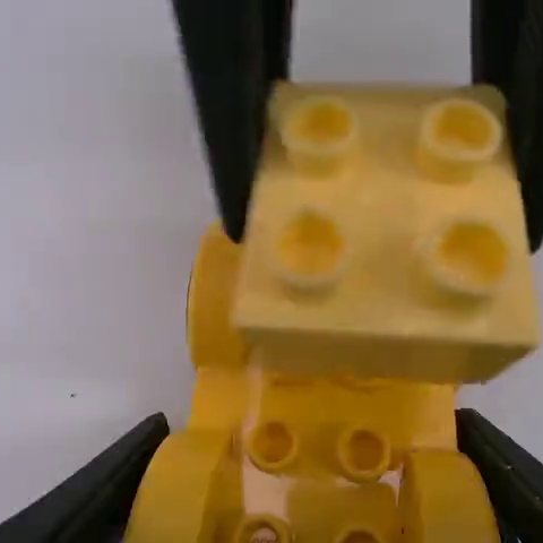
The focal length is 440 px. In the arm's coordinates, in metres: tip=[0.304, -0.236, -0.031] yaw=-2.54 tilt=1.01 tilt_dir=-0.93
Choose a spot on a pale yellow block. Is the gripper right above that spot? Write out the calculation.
Pale yellow block: at (385, 214)
Spot straight below the gripper: (311, 436)
Offset right in the image: about 0.013 m
Offset up in the image: about 0.013 m
Image right, in the arm's axes = (cos(yaw), sin(yaw)) = (cos(-2.54), sin(-2.54)) = (-0.824, -0.566)
Image up, in the arm's axes = (-sin(yaw), cos(yaw)) = (0.566, -0.824)
Move = offset right * image right + offset up * image up = 0.013 * (-0.824, -0.566) + 0.013 * (0.566, -0.824) = (-0.003, -0.018) m
Target = tip + move = (0.304, -0.236) + (-0.003, -0.018) = (0.301, -0.254) m
Length of the move = sqrt((-0.003)^2 + (-0.018)^2) = 0.018 m
Lined up (within 0.02 m)? 0.018 < 0.02, so yes
